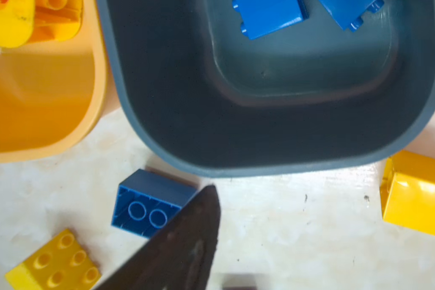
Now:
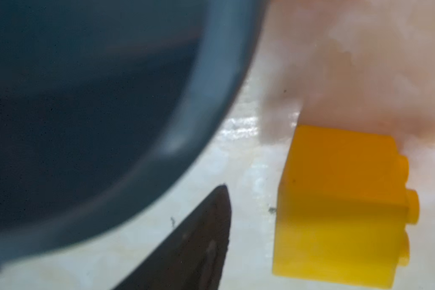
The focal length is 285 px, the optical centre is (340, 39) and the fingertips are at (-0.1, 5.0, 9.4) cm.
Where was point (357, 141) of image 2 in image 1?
[424, 159]
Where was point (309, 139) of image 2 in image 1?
[400, 155]
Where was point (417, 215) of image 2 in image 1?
out of view
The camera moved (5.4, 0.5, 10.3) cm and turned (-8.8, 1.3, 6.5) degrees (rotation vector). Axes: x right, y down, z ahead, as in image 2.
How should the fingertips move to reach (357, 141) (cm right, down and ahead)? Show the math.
Match in image 1: (424, 159)
Lens distortion: small
Corrected for the turn = (424, 159) rotated by (8.8, -1.3, -6.5) degrees = (423, 101)
Shift in x = 423 - 357 = 66 px
Pixels from centre = 423 - 340 = 83 px
Depth = (focal length * move right - pixels from centre * move ahead) / shift = (285 * 5.4 - 83 * 10.3) / 66 = (1539 - 854.9) / 66 = 684.1 / 66 = 10.4 cm
Right of the camera ≈ 0.6 cm
Down from the camera ≈ 3.5 cm
Offset = (right, down, depth) - fingertips = (0.6, 3.5, 10.4) - (-0.1, 5.0, 9.4) = (0.7, -1.5, 1.0) cm
Between the fingers? no
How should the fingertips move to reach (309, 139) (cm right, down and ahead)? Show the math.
Match in image 1: (400, 155)
Lens distortion: small
Corrected for the turn = (400, 155) rotated by (8.8, -1.3, -6.5) degrees = (400, 100)
Shift in x = 400 - 309 = 91 px
Pixels from centre = 400 - 340 = 60 px
Depth = (focal length * move right - pixels from centre * move ahead) / shift = (285 * 5.4 - 60 * 10.3) / 91 = (1539 - 618) / 91 = 921 / 91 = 10.1 cm
Right of the camera ≈ -1.1 cm
Down from the camera ≈ 3.3 cm
Offset = (right, down, depth) - fingertips = (-1.1, 3.3, 10.1) - (-0.1, 5.0, 9.4) = (-1.0, -1.7, 0.7) cm
Between the fingers? maybe
